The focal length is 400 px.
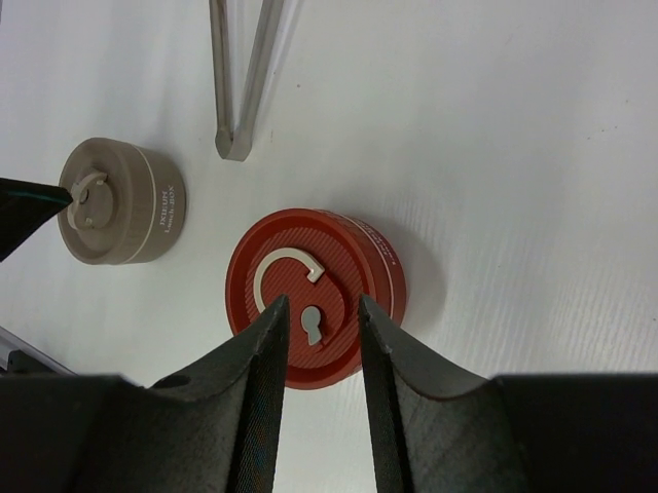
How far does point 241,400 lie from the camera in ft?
0.222

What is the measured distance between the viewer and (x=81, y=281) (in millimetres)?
474

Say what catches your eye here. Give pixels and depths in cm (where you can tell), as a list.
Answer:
- red tin [317,298]: 24.8 cm
- ring [280,256]

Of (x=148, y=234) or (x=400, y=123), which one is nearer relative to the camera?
(x=400, y=123)

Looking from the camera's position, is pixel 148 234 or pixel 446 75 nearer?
pixel 446 75

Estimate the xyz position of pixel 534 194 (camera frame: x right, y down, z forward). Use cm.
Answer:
(12.8, -3.3, 24.6)

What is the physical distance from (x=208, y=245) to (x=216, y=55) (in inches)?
6.67

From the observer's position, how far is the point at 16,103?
54.9 cm

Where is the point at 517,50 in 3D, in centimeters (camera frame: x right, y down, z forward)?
(12.0, -12.4, 25.1)

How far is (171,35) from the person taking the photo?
402 mm

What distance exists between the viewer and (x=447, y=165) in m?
0.271

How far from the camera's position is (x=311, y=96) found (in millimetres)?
323

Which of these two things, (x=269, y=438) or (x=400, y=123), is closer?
(x=269, y=438)

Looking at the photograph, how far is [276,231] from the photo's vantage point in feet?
0.878

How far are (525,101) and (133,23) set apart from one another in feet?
1.345

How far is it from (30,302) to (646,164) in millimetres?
662

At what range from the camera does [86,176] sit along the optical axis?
1.201 ft

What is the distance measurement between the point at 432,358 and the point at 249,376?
0.039 m
